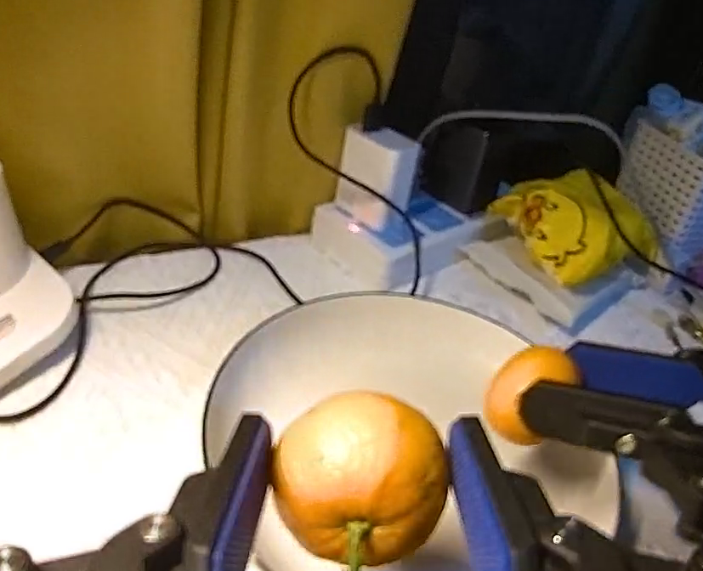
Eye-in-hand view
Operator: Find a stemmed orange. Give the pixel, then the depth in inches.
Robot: <358, 476>, 3.9 inches
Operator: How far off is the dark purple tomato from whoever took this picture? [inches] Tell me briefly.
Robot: I don't see a dark purple tomato.
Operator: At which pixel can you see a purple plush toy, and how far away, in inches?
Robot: I can't tell, because I don't see any purple plush toy.
